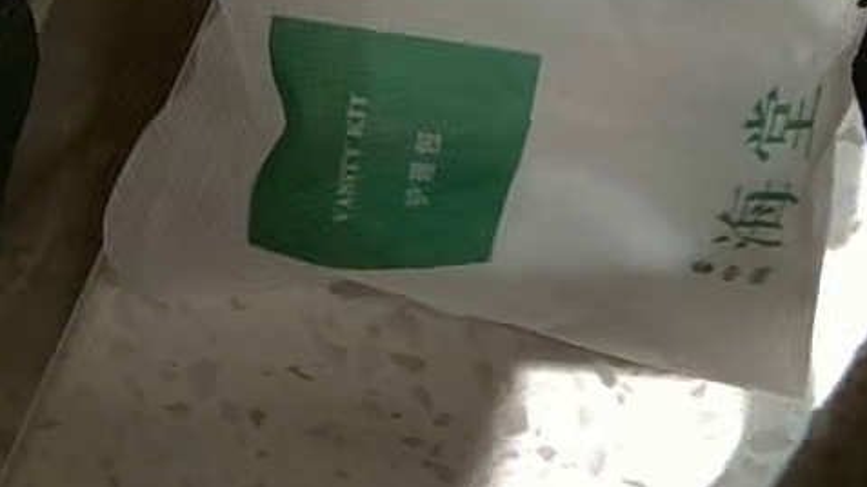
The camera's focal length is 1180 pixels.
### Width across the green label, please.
3.0 cm

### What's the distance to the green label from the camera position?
15.1 cm

